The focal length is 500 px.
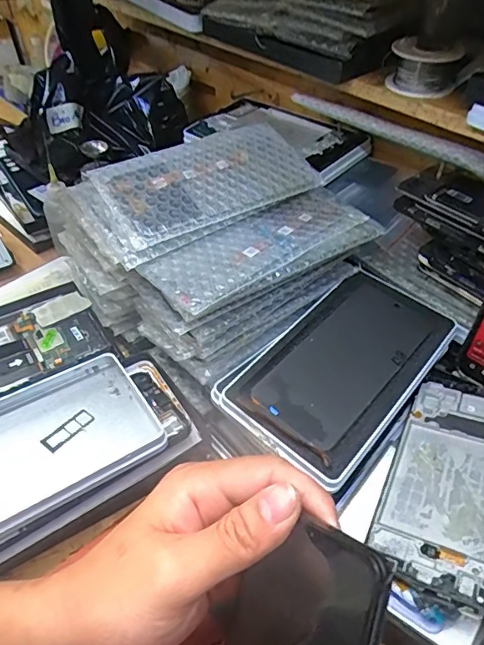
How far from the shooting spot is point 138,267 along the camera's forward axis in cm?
36.0

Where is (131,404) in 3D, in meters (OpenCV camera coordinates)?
(-0.086, 0.064, 0.384)

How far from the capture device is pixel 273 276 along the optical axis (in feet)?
1.184

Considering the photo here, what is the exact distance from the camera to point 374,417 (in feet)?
1.116

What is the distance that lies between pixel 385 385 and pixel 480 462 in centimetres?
7.8

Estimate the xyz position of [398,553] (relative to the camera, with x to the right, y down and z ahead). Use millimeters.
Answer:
(90, 133, 285)

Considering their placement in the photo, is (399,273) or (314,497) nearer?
(314,497)

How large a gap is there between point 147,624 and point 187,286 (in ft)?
0.677

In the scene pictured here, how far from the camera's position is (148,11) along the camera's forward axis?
1.706 feet

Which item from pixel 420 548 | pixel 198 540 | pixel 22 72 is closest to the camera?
pixel 198 540

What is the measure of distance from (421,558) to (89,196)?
33.6cm

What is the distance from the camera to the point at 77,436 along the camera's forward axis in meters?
0.363

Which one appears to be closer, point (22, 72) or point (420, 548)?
point (420, 548)

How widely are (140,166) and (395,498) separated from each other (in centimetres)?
30.8

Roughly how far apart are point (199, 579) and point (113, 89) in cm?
52.1

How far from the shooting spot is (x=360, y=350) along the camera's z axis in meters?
0.384

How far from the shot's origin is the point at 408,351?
15.02 inches

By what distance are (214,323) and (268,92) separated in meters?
0.313

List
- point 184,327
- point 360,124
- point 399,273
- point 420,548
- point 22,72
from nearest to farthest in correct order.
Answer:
point 420,548 < point 184,327 < point 360,124 < point 399,273 < point 22,72

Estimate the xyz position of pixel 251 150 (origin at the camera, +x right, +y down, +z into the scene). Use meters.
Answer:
(0.008, -0.144, 0.415)

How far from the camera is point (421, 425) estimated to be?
350 millimetres

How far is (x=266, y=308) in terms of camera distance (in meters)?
0.388

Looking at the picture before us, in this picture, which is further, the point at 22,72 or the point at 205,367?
the point at 22,72
